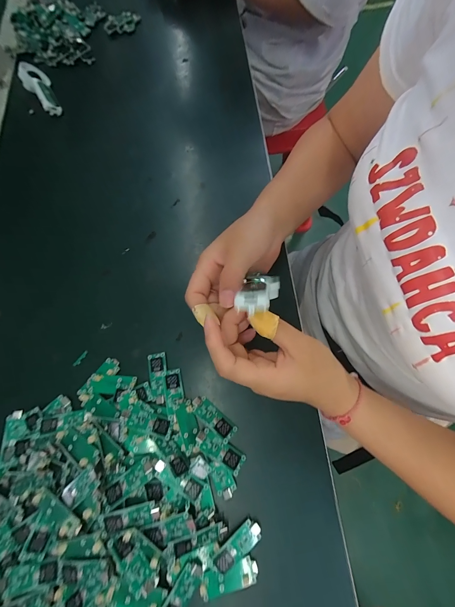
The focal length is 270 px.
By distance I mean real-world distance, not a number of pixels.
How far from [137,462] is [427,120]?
0.345 m

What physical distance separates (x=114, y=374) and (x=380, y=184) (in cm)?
29.9

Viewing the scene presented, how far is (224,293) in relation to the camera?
216 mm

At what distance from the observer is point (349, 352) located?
1.109 ft

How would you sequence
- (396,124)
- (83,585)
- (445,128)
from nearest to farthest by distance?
1. (445,128)
2. (396,124)
3. (83,585)

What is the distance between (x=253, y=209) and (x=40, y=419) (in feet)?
0.988

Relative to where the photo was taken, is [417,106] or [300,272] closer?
[417,106]

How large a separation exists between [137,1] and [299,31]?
30.6cm

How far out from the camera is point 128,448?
0.261 meters

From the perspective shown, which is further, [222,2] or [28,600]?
[222,2]

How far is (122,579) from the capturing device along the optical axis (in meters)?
0.227

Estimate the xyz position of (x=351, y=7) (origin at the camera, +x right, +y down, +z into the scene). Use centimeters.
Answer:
(20.0, -47.7, 43.5)

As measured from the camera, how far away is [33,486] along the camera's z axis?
0.249m

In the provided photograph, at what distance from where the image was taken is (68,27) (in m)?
0.454

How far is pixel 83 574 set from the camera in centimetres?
22.9

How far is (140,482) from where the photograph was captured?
0.786ft

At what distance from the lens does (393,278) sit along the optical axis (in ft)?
0.618

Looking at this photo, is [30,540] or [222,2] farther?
[222,2]

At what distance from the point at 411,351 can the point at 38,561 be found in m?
0.354

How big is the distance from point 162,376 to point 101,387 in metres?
0.065

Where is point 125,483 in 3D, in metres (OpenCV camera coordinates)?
(-0.092, 0.162, 0.243)

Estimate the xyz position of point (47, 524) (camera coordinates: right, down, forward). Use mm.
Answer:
(-163, 199, 243)

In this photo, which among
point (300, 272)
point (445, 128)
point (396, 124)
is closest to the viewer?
point (445, 128)
